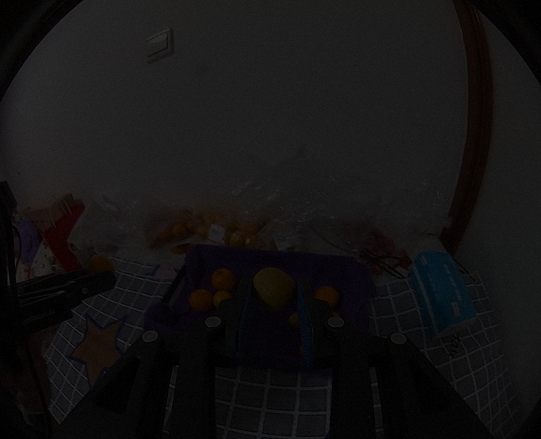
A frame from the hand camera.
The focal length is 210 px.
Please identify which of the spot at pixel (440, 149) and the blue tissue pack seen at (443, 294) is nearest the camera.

The blue tissue pack seen at (443, 294) is nearer the lens.

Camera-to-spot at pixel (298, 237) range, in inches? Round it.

The camera is 16 in from the spot at pixel (298, 237).

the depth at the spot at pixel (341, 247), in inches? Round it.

Approximately 16 in.

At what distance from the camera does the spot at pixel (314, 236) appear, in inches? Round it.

Estimated at 16 in.

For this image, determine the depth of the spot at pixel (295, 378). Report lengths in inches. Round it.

It's about 9 in away.

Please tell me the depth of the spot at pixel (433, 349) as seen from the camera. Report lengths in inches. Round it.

8 in.

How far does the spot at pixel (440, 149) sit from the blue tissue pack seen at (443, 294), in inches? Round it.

I get 14 in.

